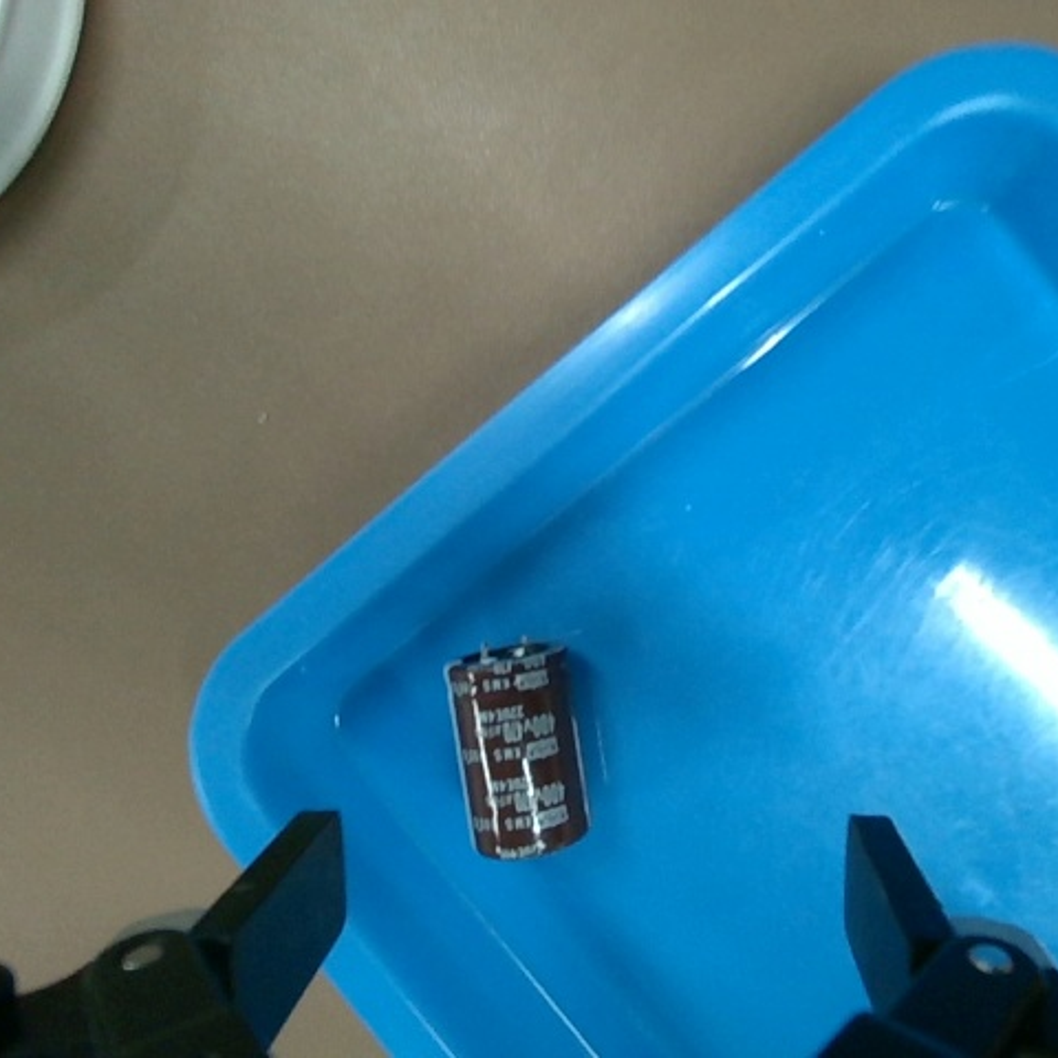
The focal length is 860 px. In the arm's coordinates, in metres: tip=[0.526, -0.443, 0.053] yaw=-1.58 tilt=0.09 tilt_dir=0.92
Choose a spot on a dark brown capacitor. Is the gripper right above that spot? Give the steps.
Dark brown capacitor: at (516, 732)
Spot straight below the gripper: (626, 769)
Offset right in the image ≈ -0.021 m
Offset up in the image ≈ 0.018 m
Image right, in the arm's axes = (cos(yaw), sin(yaw)) = (cos(-1.58), sin(-1.58)) = (-0.009, -1.000)
Image up, in the arm's axes = (-sin(yaw), cos(yaw)) = (1.000, -0.009)
Move = offset right × image right + offset up × image up = -0.021 × (-0.009, -1.000) + 0.018 × (1.000, -0.009) = (0.018, 0.021) m
New position = tip + move = (0.526, -0.443) + (0.018, 0.021) = (0.544, -0.422) m
Length of the move = √(0.018² + 0.021²) = 0.028 m
Lined up (within 0.02 m)? 0.028 ≥ 0.02, so no
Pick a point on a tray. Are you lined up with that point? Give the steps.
Tray: at (929, 512)
Spot straight below the gripper: (626, 769)
Offset right in the image ≈ 0.077 m
Offset up in the image ≈ 0.066 m
Image right, in the arm's axes = (cos(yaw), sin(yaw)) = (cos(-1.58), sin(-1.58)) = (-0.009, -1.000)
Image up, in the arm's axes = (-sin(yaw), cos(yaw)) = (1.000, -0.009)
Move = offset right × image right + offset up × image up = 0.077 × (-0.009, -1.000) + 0.066 × (1.000, -0.009) = (0.065, -0.078) m
New position = tip + move = (0.526, -0.443) + (0.065, -0.078) = (0.591, -0.521) m
Length of the move = √(0.065² + (-0.078)²) = 0.102 m
Lined up (within 0.02 m)? 0.102 ≥ 0.02, so no
